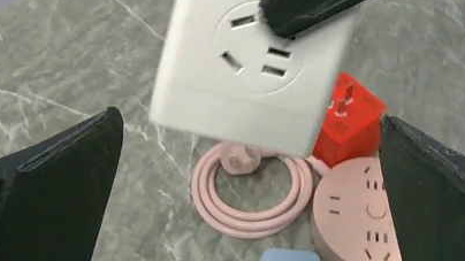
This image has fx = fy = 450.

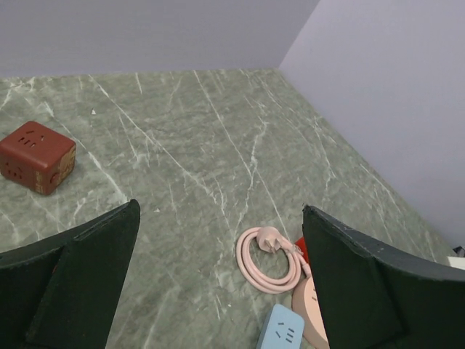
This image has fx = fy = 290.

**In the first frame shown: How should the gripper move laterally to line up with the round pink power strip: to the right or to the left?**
Right.

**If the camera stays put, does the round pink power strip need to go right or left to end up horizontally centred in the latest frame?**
Left.

